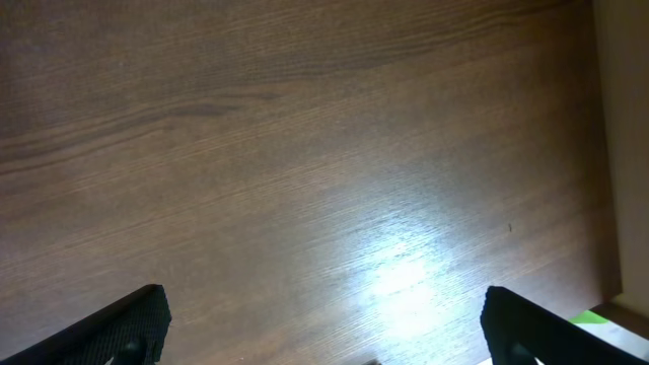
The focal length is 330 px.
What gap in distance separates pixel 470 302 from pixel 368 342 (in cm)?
13.2

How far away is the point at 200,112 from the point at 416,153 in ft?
0.72

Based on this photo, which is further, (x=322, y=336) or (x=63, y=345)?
(x=322, y=336)

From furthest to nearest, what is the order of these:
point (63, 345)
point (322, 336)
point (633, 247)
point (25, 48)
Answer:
point (633, 247) → point (322, 336) → point (25, 48) → point (63, 345)

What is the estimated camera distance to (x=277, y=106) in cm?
31.1

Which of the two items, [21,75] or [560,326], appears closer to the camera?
[560,326]

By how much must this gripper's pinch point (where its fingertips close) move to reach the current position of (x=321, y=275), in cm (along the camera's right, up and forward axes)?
(0.1, -6.4, 25.0)

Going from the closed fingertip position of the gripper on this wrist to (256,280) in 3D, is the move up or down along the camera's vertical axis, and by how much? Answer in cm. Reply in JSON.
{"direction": "down", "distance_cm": 6.5}

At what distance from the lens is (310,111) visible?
31.8 cm

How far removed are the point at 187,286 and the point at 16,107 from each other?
0.679 ft

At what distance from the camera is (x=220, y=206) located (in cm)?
31.3

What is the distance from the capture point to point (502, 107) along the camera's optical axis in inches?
14.36

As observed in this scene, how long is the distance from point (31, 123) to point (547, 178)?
529 millimetres

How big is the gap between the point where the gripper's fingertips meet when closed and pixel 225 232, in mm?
241

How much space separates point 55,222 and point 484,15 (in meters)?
0.46

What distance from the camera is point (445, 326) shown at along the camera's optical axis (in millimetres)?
389

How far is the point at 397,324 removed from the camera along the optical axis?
1.227ft

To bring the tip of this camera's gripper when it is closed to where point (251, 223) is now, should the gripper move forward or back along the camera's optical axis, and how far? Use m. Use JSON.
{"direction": "forward", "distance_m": 0.227}

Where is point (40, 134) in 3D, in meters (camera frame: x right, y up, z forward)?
(-0.236, 0.039, 0.273)

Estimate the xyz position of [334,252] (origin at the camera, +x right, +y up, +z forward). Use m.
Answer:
(0.013, -0.075, 0.344)

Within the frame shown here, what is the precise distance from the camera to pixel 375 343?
1.218 ft

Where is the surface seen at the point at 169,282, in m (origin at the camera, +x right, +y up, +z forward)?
(-0.145, -0.097, 0.313)

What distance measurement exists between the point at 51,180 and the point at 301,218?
8.72 inches

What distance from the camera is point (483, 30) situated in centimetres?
34.7

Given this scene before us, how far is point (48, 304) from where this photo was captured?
29.3 cm

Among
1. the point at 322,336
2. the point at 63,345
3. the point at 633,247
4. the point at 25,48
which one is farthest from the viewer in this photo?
the point at 633,247
